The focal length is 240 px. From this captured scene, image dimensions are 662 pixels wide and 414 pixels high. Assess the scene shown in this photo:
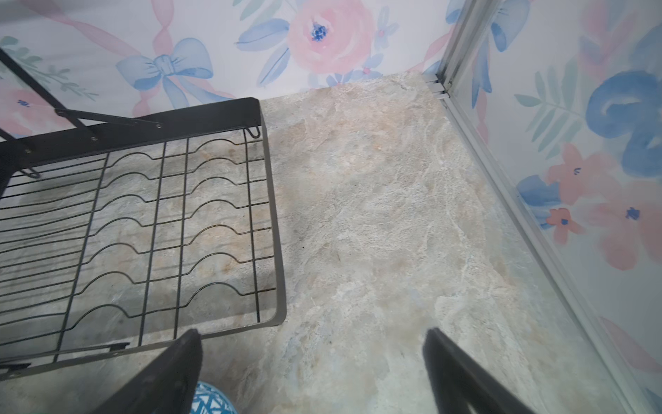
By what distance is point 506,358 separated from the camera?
263mm

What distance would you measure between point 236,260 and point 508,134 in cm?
45.8

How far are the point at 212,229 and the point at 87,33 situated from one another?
30.9 centimetres

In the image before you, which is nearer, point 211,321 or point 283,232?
point 211,321

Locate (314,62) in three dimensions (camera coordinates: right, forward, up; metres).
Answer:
(-0.032, 0.420, 0.241)

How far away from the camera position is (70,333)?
0.255 meters

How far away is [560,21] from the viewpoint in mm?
314

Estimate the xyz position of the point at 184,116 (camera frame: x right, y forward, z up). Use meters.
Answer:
(-0.216, 0.330, 0.125)

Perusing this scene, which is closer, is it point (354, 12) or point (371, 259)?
point (371, 259)

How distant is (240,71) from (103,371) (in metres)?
0.435

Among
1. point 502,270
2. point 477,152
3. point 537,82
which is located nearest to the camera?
point 502,270

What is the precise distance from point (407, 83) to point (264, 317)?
1.459 feet

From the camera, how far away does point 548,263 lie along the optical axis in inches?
13.03

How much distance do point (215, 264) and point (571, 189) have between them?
1.558ft

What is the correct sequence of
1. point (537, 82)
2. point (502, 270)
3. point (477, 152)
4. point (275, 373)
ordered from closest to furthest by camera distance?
1. point (275, 373)
2. point (502, 270)
3. point (537, 82)
4. point (477, 152)

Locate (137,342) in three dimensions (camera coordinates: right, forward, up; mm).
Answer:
(-225, 254, -147)

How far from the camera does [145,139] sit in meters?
0.340

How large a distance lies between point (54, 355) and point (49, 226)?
0.177 m

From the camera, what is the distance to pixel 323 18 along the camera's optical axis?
368 millimetres

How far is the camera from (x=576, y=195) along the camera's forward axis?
330mm

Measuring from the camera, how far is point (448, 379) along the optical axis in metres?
0.082

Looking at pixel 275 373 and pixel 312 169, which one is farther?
pixel 312 169

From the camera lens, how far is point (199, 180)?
349mm
